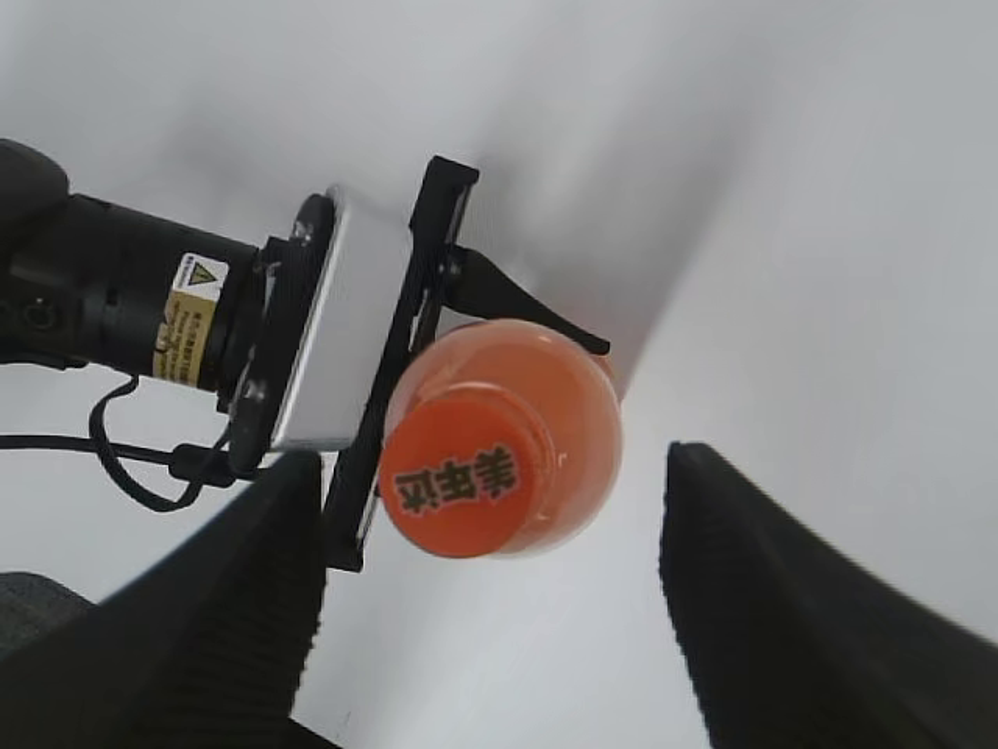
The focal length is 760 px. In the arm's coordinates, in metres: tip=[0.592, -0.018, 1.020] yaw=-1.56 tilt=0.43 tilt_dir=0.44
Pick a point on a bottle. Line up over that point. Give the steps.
Bottle: at (501, 459)
Spot straight below the gripper: (506, 489)
Offset right in the picture ≈ -0.001 m
Offset up in the picture ≈ 0.005 m
Picture right, in the arm's axes = (cos(yaw), sin(yaw)) = (cos(-1.56), sin(-1.56)) = (0.011, -1.000)
Picture up, in the arm's axes = (-sin(yaw), cos(yaw)) = (1.000, 0.011)
Move = offset right * picture right + offset up * picture up = -0.001 * (0.011, -1.000) + 0.005 * (1.000, 0.011) = (0.005, 0.001) m
New position = tip + move = (0.592, -0.018) + (0.005, 0.001) = (0.597, -0.017) m
Distance to move = sqrt(0.005^2 + 0.001^2) = 0.005 m
Already lined up (within 0.02 m)? 0.005 < 0.02, so yes
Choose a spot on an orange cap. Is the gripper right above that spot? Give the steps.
Orange cap: at (462, 461)
Spot straight below the gripper: (506, 489)
Offset right in the picture ≈ -0.007 m
Offset up in the picture ≈ 0.005 m
Picture right, in the arm's axes = (cos(yaw), sin(yaw)) = (cos(-1.56), sin(-1.56)) = (0.011, -1.000)
Picture up, in the arm's axes = (-sin(yaw), cos(yaw)) = (1.000, 0.011)
Move = offset right * picture right + offset up * picture up = -0.007 * (0.011, -1.000) + 0.005 * (1.000, 0.011) = (0.005, 0.007) m
New position = tip + move = (0.592, -0.018) + (0.005, 0.007) = (0.597, -0.011) m
Distance to move = sqrt(0.005^2 + 0.007^2) = 0.009 m
Lined up (within 0.02 m)? 0.009 < 0.02, so yes
